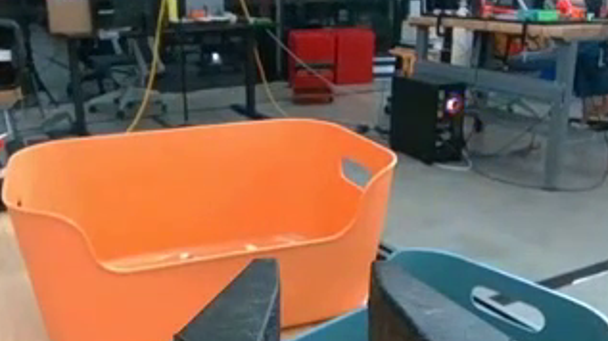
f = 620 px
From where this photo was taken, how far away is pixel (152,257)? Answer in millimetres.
Roughly 562 millimetres.

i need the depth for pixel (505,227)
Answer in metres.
Roughly 2.600 metres.

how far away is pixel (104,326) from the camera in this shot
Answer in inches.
Roughly 15.8 inches.

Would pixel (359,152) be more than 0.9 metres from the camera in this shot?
No.

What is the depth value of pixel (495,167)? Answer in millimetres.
Roughly 3349 millimetres.

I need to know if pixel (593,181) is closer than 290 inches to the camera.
Yes.

